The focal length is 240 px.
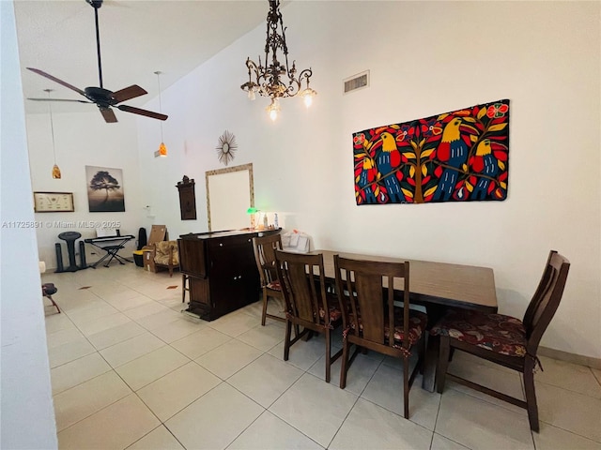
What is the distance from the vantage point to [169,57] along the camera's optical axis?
448 cm

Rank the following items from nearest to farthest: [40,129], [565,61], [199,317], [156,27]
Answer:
[565,61]
[199,317]
[156,27]
[40,129]

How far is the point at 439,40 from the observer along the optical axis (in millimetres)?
2396

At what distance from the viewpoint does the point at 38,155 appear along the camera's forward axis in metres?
5.44

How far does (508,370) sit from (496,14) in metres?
3.07

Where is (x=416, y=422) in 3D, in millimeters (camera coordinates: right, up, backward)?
(737, -1256, -1519)

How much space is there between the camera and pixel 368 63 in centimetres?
284

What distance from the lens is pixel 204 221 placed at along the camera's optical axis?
5309 mm

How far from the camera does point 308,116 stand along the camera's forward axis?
3.43 metres

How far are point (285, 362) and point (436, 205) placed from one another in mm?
2161

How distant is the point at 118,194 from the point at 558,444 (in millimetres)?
8689

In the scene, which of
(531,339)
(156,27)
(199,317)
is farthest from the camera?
(156,27)

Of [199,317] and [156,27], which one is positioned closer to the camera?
[199,317]

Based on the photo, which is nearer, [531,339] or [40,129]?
[531,339]

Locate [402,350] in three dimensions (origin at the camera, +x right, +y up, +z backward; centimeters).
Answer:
(68, -84, -160)

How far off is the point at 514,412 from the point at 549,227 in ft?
4.89

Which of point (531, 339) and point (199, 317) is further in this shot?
point (199, 317)

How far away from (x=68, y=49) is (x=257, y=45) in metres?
3.04

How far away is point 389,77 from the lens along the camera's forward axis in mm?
2717

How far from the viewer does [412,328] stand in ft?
5.69

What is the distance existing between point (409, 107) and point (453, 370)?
8.47 feet

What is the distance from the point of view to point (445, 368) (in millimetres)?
1709

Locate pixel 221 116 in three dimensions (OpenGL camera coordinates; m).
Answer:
(-1.53, 2.09, -4.61)
